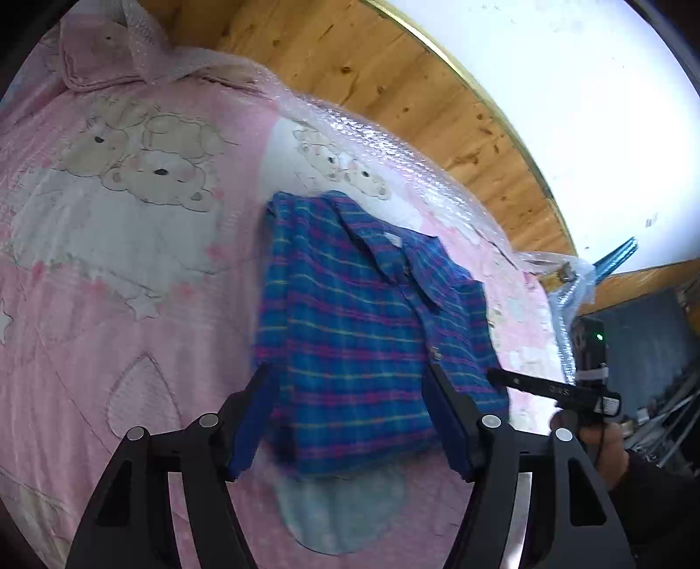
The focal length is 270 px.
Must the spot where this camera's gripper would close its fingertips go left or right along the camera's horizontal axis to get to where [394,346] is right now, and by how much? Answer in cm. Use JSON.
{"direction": "right", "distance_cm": 3.3}

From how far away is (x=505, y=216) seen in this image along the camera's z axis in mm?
568

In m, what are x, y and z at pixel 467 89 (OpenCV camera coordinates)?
(0.194, -0.337, 0.313)

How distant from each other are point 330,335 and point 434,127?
42.0cm

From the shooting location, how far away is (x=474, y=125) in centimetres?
37.6

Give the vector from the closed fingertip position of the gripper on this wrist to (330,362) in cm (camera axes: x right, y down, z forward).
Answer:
(-1.1, 0.5, 2.4)

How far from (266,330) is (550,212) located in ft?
2.43

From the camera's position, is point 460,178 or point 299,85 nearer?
point 299,85

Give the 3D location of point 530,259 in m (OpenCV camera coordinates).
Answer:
(0.555, -0.108, 0.683)

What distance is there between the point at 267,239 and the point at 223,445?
0.500ft

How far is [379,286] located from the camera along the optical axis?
213 mm

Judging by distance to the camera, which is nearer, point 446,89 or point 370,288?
point 370,288

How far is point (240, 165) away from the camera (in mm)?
200

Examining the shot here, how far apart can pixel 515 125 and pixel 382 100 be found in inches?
10.31

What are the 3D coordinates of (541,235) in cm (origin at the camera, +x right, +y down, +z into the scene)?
(55.7, -17.2, 62.1)

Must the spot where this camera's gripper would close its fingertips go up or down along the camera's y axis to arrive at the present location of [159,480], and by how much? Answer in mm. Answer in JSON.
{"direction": "down", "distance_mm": 21}

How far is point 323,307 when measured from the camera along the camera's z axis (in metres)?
0.17

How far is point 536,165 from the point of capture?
17.05 inches

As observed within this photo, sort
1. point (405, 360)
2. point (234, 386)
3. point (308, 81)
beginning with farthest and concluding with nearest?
1. point (308, 81)
2. point (405, 360)
3. point (234, 386)

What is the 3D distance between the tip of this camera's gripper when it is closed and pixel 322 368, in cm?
2.5

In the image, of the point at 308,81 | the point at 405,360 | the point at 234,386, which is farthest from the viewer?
the point at 308,81

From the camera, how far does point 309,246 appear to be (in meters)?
0.18

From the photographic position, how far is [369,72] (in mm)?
302

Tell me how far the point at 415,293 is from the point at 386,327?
0.05 meters

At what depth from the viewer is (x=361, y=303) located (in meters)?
0.19

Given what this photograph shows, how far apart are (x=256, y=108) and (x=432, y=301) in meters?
0.28

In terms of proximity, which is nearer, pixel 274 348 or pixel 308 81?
pixel 274 348
